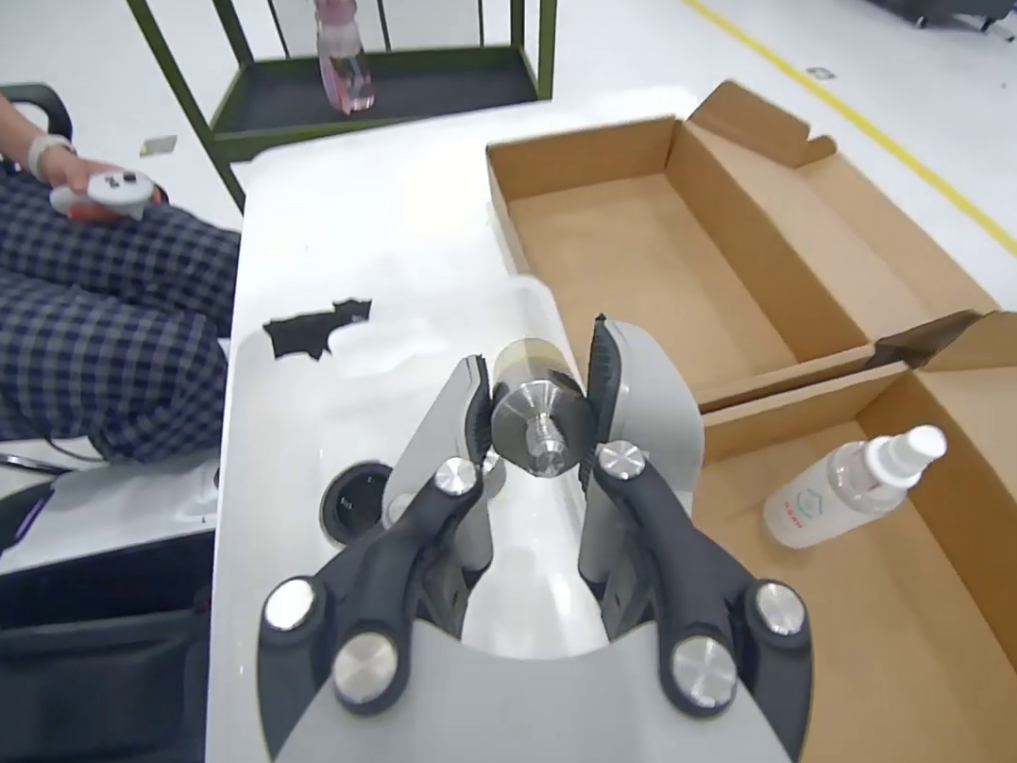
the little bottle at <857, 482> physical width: 0.039 metres.
